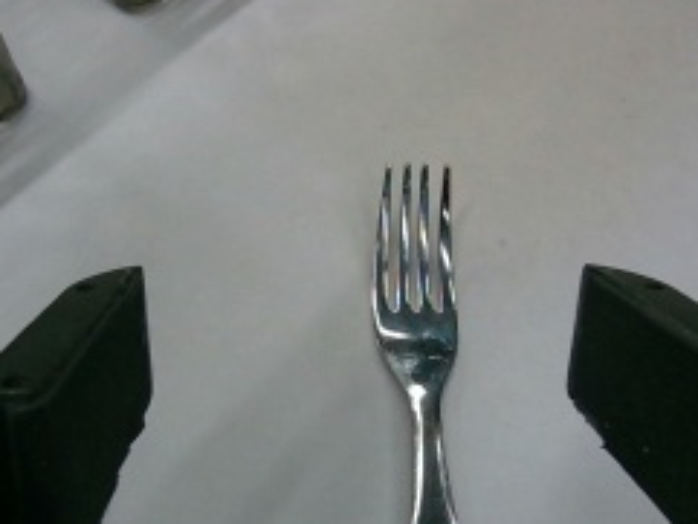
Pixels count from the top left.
farther object (the spot at (427, 409) | the spot at (377, 88)): The spot at (377, 88).
true distance the fork at (418, 348) to the spot at (377, 88): 9.9 centimetres.
distance camera to the spot at (111, 311): 8.3 centimetres.
further back: the spot at (653, 473) or the spot at (288, 432): The spot at (288, 432).
lens-to-fork at (418, 348) distance: 17.8 centimetres.
depth of the spot at (70, 427): 6.9 centimetres.
